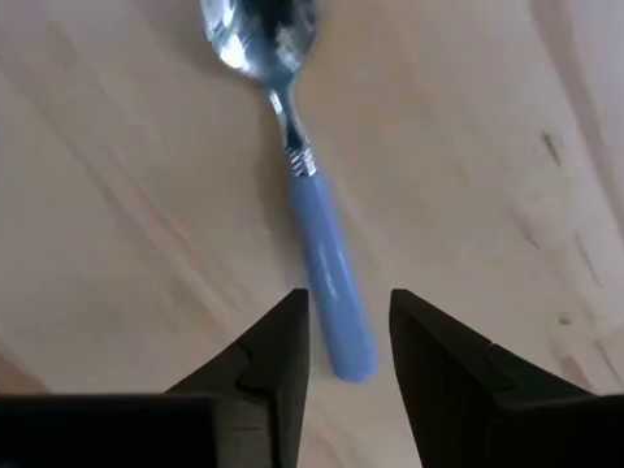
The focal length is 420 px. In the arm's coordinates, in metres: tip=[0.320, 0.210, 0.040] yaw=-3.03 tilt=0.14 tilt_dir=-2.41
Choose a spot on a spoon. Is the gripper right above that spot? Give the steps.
Spoon: at (259, 30)
Going straight down, the gripper lands at: (332, 254)
Gap right in the picture: about -0.023 m
Gap up in the picture: about 0.075 m
Picture right, in the arm's axes = (cos(yaw), sin(yaw)) = (cos(-3.03), sin(-3.03)) = (-0.994, -0.111)
Picture up, in the arm's axes = (-sin(yaw), cos(yaw)) = (0.111, -0.994)
Move = gap right * picture right + gap up * picture up = -0.023 * (-0.994, -0.111) + 0.075 * (0.111, -0.994) = (0.031, -0.072) m
Target = tip + move = (0.320, 0.210) + (0.031, -0.072) = (0.351, 0.138) m
Distance to move = sqrt(0.031^2 + (-0.072)^2) = 0.078 m
Lined up (within 0.02 m)? 0.078 >= 0.02, so no
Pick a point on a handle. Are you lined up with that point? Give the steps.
Handle: at (346, 330)
Going straight down, the gripper lands at: (332, 254)
Gap right in the picture: about 0.005 m
Gap up in the picture: about -0.032 m
Picture right, in the arm's axes = (cos(yaw), sin(yaw)) = (cos(-3.03), sin(-3.03)) = (-0.994, -0.111)
Picture up, in the arm's axes = (-sin(yaw), cos(yaw)) = (0.111, -0.994)
Move = gap right * picture right + gap up * picture up = 0.005 * (-0.994, -0.111) + (-0.032) * (0.111, -0.994) = (-0.009, 0.031) m
Target = tip + move = (0.320, 0.210) + (-0.009, 0.031) = (0.311, 0.241) m
Distance to move = sqrt((-0.009)^2 + 0.031^2) = 0.032 m
Lined up (within 0.02 m)? 0.032 >= 0.02, so no
